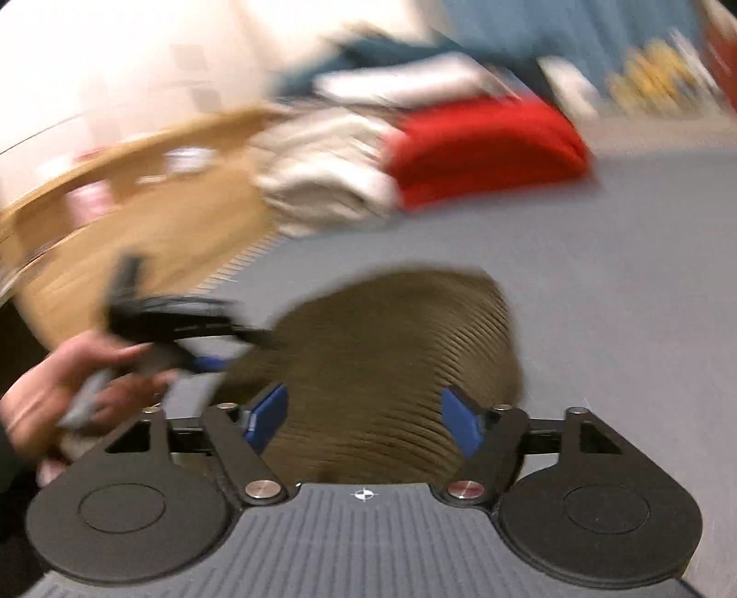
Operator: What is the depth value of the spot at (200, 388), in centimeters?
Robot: 55.3 cm
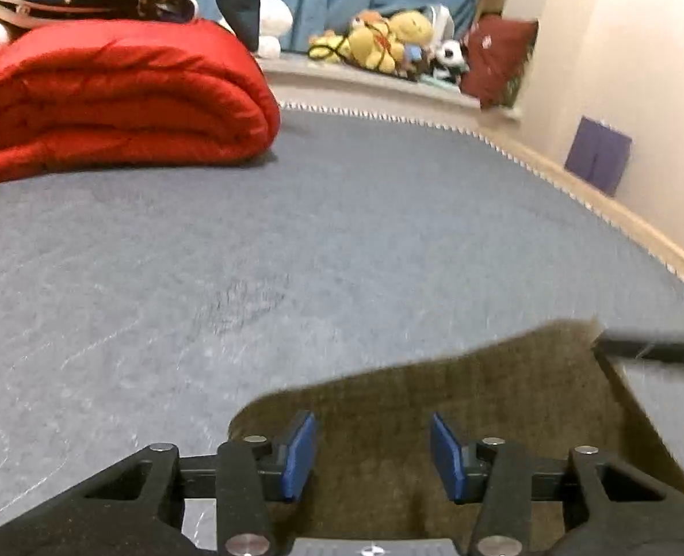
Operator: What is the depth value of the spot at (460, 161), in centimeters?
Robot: 108.6 cm
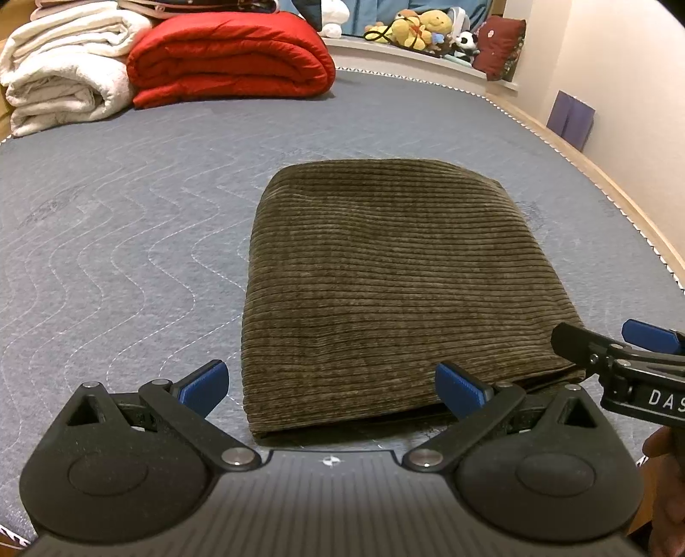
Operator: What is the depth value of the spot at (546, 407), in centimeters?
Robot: 7.6 cm
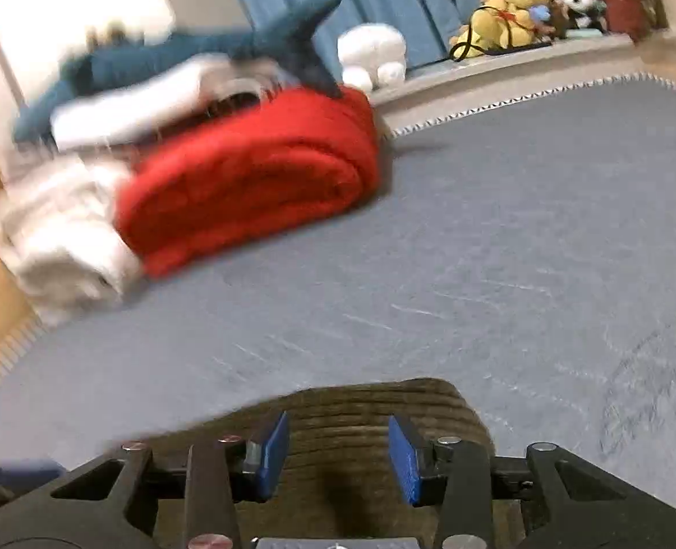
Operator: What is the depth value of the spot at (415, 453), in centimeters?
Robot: 9.4 cm
